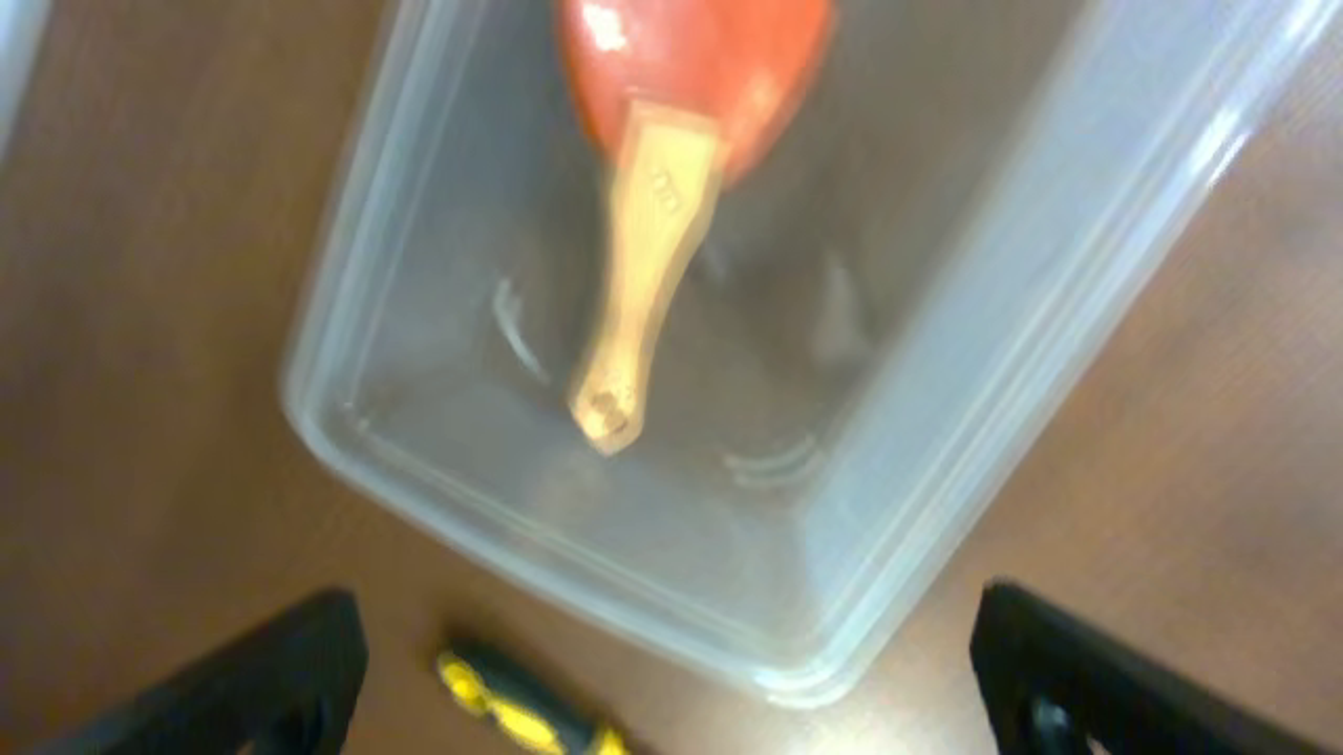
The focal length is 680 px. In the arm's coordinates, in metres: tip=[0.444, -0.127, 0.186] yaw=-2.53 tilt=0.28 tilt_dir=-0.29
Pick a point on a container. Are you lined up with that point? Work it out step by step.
Container: pixel (957, 212)
Where the gripper would land: (756, 353)
Gap right in the picture: about 0.074 m
Gap up in the picture: about 0.057 m
Picture right, in the arm's axes = (cos(yaw), sin(yaw)) = (cos(-2.53), sin(-2.53)) = (-0.819, -0.574)
Picture up, in the arm's axes = (-sin(yaw), cos(yaw)) = (0.574, -0.819)
Move = gap right * picture right + gap up * picture up = 0.074 * (-0.819, -0.574) + 0.057 * (0.574, -0.819) = (-0.028, -0.089) m
New position = tip + move = (0.444, -0.127) + (-0.028, -0.089) = (0.416, -0.216) m
Distance to move = sqrt((-0.028)^2 + (-0.089)^2) = 0.093 m
Lined up (within 0.02 m)? 0.093 >= 0.02, so no
